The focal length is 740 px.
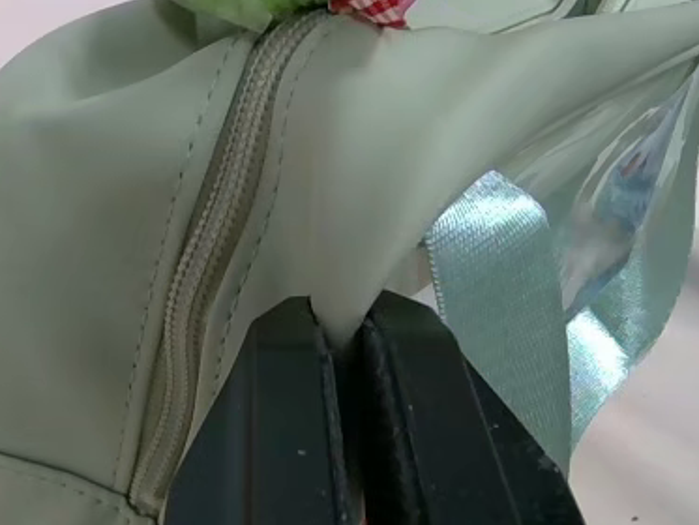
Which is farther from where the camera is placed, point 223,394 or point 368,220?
point 368,220

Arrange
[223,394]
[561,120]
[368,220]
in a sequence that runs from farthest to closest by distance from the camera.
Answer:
[561,120]
[368,220]
[223,394]

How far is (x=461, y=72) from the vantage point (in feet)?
0.363

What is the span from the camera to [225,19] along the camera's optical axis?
0.116 metres

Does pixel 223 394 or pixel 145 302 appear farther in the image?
pixel 145 302

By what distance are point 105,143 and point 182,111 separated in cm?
1.4

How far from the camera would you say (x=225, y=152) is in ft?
0.352

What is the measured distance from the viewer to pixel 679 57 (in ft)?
0.520

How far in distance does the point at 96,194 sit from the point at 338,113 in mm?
41

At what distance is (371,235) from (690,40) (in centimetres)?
10.1

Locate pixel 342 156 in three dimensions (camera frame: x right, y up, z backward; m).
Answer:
(-0.001, 0.014, -0.100)

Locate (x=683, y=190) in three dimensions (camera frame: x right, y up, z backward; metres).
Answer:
(0.089, 0.019, -0.207)

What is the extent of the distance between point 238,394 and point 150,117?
57 mm

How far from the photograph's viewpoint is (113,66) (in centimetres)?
12.8

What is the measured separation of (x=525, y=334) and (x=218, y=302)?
0.050 metres

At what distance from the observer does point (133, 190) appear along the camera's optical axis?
4.39 inches

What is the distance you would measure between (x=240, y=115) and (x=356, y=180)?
0.072 feet

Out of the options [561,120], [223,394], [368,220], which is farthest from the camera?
[561,120]

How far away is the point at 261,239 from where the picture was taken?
0.354ft

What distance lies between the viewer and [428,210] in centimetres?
9.8

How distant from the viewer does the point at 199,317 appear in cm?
11.4

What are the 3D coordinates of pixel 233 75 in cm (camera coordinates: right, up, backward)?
(-1.7, 2.8, -10.9)

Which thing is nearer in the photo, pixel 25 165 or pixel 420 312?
pixel 420 312
